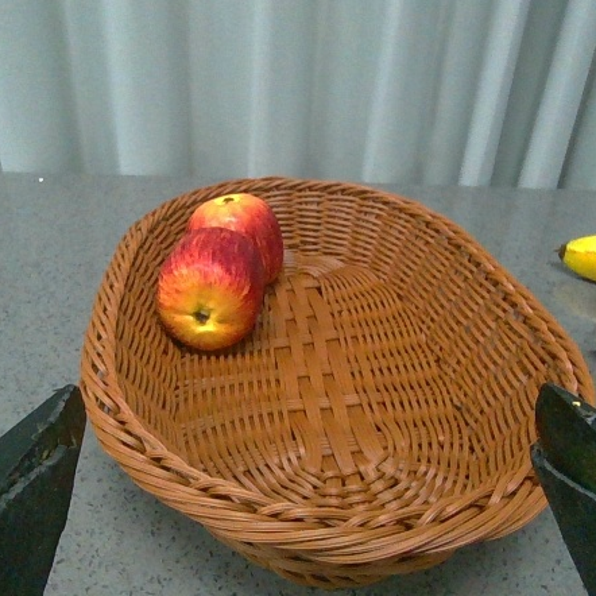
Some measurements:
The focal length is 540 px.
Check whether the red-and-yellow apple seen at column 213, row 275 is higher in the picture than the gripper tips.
yes
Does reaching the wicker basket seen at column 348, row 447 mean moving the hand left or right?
right
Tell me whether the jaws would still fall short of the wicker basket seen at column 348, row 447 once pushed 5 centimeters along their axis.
yes
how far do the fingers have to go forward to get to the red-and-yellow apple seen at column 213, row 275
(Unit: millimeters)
187
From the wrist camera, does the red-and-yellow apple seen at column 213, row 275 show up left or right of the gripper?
left
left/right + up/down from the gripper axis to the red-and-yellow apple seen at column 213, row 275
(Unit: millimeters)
31 left, then 81 down
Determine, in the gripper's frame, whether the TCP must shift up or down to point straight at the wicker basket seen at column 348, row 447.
down
